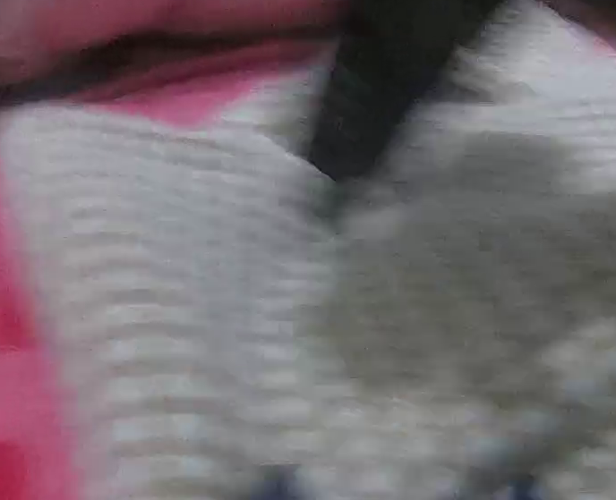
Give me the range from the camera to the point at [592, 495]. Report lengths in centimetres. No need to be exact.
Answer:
That's 15 cm.
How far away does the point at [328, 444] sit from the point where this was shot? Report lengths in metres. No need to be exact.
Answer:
The point at [328, 444] sits about 0.17 m away.
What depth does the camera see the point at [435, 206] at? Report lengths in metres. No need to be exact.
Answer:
0.24 m.
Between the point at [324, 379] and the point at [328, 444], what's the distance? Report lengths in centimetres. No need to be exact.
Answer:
I'd say 2 cm.
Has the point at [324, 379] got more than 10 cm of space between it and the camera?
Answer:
yes
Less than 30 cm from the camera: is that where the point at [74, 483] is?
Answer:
yes
